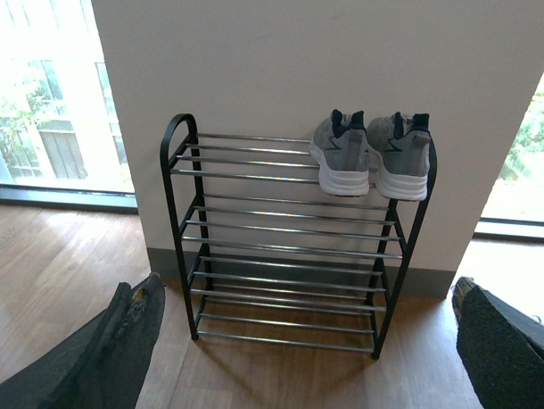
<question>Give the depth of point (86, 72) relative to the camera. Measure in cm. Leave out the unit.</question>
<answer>111.1</answer>
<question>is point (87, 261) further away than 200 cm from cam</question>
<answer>no</answer>
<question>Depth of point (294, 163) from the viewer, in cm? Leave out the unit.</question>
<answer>73.9</answer>
